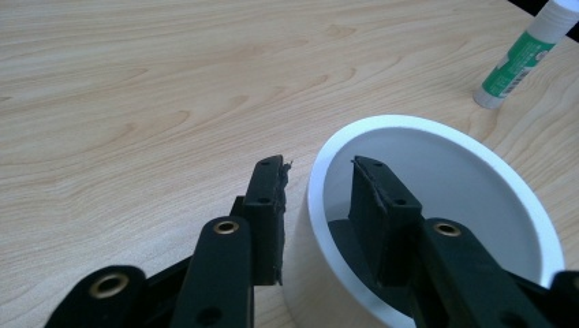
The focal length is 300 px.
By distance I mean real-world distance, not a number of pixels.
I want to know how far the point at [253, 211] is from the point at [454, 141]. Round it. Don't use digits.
Four inches.
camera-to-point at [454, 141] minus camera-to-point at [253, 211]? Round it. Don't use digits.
Two inches.
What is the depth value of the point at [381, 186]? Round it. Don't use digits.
Three inches.
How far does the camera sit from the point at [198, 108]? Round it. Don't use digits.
Ten inches.
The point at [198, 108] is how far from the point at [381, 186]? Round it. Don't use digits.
Eight inches.
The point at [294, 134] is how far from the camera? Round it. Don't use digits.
Nine inches.
